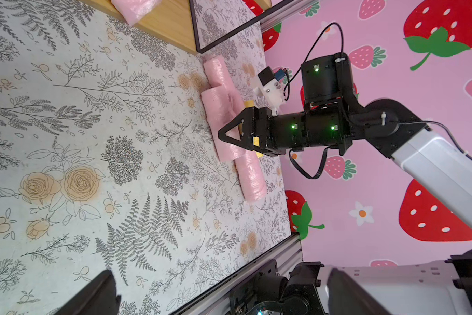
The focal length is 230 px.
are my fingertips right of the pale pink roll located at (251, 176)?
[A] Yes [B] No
B
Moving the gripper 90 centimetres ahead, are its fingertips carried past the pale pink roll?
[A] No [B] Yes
B
